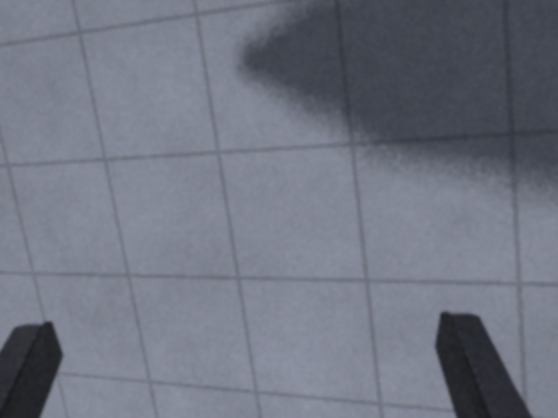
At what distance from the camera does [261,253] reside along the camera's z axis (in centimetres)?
23.4

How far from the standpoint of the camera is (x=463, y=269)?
209mm

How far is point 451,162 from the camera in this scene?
0.20 m

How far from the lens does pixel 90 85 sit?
0.765ft

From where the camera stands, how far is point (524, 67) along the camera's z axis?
18.0cm

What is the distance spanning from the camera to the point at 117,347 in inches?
10.83

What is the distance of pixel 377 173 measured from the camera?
20.7cm

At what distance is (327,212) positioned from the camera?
0.22 metres
